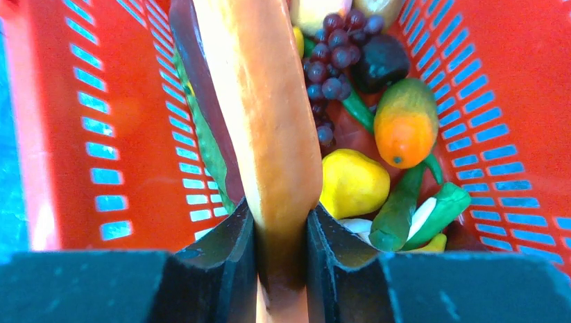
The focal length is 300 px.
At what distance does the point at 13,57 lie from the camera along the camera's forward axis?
0.508 ft

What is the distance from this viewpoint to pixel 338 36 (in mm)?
298

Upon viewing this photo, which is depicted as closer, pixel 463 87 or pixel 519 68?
pixel 519 68

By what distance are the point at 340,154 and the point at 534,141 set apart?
0.152m

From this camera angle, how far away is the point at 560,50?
0.186 m

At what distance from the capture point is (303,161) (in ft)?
0.330

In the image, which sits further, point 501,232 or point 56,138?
point 501,232

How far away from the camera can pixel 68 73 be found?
0.171 m

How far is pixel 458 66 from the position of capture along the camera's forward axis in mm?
277

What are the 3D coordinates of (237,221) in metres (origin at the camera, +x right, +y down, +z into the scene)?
(-0.016, 0.021, 0.103)

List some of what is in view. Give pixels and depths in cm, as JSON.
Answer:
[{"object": "basket wall", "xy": [97, 100], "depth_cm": 18.7}, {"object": "yellow pear", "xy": [354, 183], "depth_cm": 28.8}, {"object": "bread loaf", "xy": [263, 100], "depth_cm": 9.1}, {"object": "orange-green mango", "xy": [406, 124], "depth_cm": 26.9}]

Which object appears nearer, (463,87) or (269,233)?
(269,233)

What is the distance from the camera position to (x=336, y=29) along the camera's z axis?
0.989ft

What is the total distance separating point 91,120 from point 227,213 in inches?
6.93

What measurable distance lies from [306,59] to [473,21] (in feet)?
0.493

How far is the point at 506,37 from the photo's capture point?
22.0cm

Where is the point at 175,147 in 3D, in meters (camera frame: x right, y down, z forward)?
(-0.096, -0.012, 0.263)

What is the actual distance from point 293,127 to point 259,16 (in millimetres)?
34
